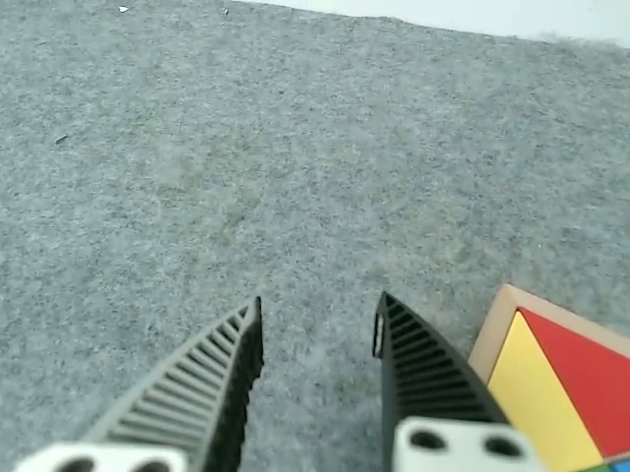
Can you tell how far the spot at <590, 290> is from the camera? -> Approx. 20.8 cm
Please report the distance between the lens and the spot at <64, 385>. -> Approx. 19.6 cm
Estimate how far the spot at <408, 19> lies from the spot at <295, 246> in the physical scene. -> Approx. 21.4 cm
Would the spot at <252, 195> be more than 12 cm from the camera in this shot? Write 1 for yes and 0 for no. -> 1
